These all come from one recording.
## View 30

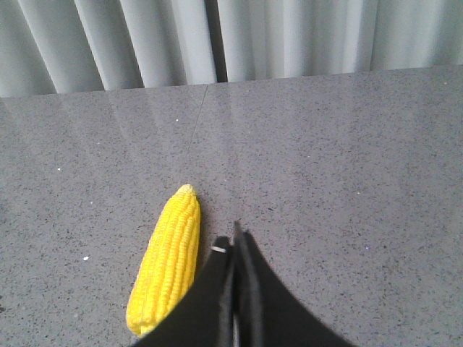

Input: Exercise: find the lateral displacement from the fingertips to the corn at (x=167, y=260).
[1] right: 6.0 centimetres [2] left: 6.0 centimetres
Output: [2]
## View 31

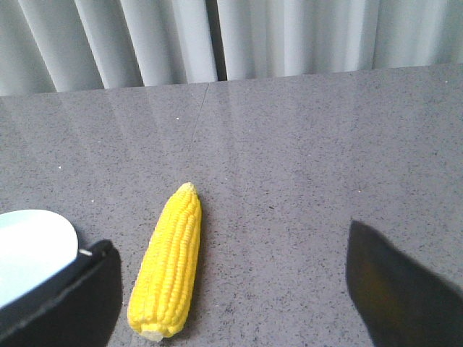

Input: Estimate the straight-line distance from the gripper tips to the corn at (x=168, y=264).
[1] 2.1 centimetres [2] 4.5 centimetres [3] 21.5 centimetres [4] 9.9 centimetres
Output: [3]
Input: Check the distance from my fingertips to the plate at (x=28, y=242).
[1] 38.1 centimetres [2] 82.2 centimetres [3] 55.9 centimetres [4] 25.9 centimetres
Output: [1]
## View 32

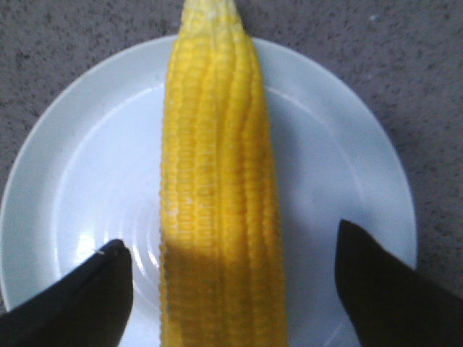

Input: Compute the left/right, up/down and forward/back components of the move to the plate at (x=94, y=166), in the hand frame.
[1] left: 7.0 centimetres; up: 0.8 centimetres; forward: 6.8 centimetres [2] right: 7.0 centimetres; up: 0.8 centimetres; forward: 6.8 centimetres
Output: [1]
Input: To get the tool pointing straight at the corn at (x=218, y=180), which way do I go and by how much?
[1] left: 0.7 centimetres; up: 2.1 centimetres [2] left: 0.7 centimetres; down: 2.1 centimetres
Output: [1]
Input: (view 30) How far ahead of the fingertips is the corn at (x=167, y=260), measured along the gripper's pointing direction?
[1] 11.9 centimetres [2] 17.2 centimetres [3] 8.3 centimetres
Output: [2]
